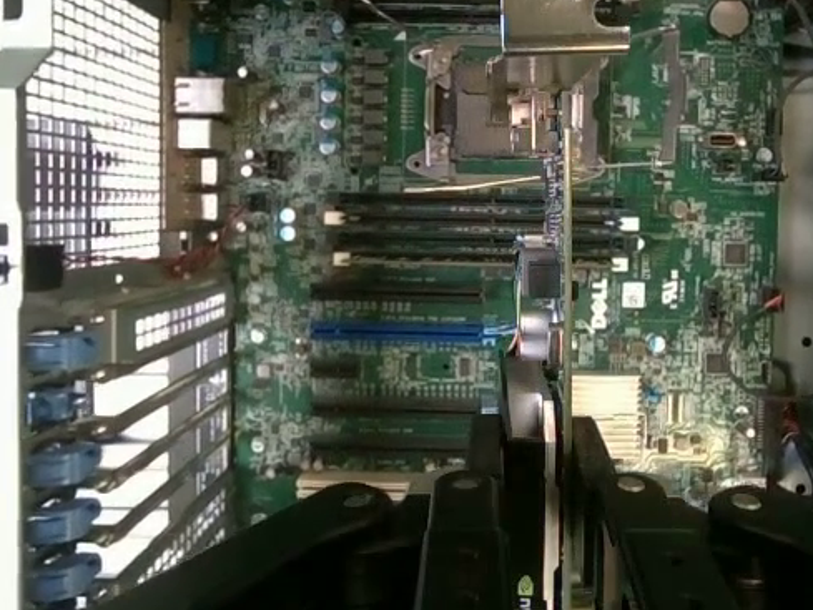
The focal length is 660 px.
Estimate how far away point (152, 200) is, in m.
0.298
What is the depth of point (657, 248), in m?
0.340
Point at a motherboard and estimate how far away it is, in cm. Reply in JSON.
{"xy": [383, 178], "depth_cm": 34.1}
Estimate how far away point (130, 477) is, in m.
0.252
